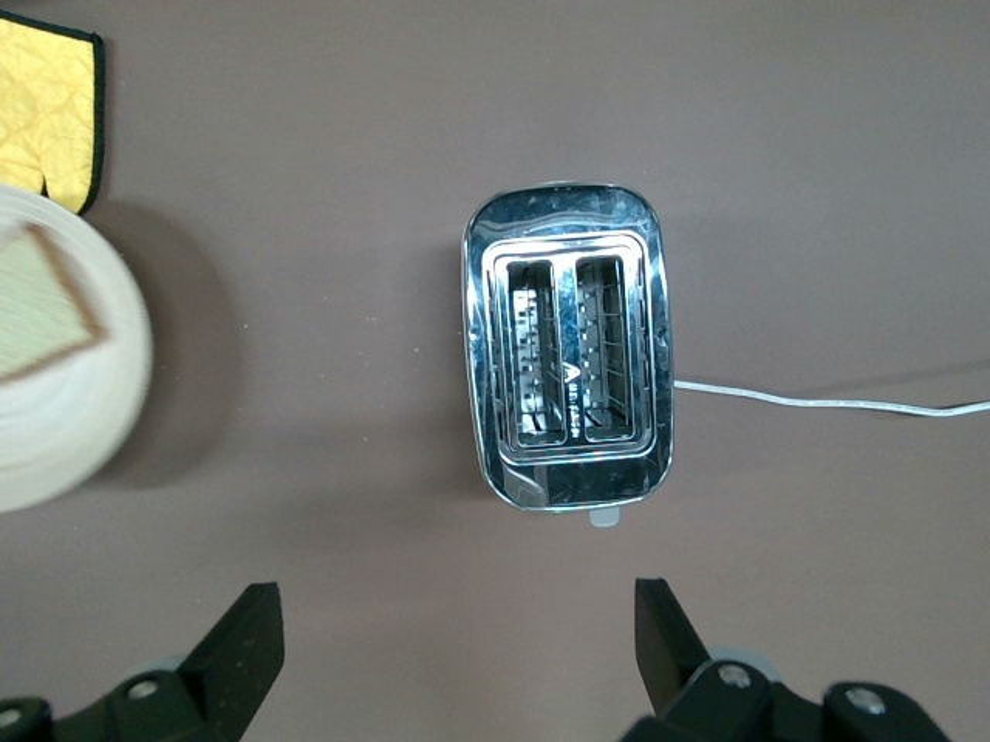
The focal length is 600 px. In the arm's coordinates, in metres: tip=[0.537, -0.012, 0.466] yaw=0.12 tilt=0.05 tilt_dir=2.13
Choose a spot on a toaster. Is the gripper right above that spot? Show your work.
Toaster: at (568, 345)
Going straight down, the gripper lands at: (490, 426)
Error right in the image ≈ 0.060 m
Error up in the image ≈ 0.060 m
Image right, in the arm's axes = (cos(yaw), sin(yaw)) = (cos(0.12), sin(0.12)) = (0.993, 0.120)
Image up, in the arm's axes = (-sin(yaw), cos(yaw)) = (-0.120, 0.993)
Move = error right × image right + error up × image up = 0.060 × (0.993, 0.120) + 0.060 × (-0.120, 0.993) = (0.052, 0.067) m
Target = tip + move = (0.537, -0.012) + (0.052, 0.067) = (0.589, 0.055) m
Length of the move = √(0.052² + 0.067²) = 0.085 m
Lined up (within 0.02 m)? 0.085 ≥ 0.02, so no
